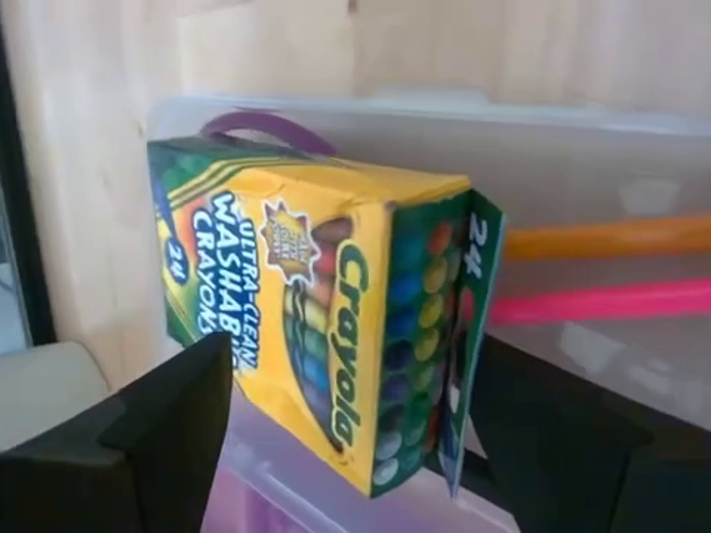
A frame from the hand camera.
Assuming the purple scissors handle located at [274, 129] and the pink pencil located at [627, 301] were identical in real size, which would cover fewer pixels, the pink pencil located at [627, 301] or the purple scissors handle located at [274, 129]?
The purple scissors handle.
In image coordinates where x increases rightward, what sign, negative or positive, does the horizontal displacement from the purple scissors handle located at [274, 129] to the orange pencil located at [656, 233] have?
Positive.
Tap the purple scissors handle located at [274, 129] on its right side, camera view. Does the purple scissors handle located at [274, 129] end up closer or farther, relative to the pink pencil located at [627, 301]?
Farther.
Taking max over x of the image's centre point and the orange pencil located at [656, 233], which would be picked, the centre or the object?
The object.
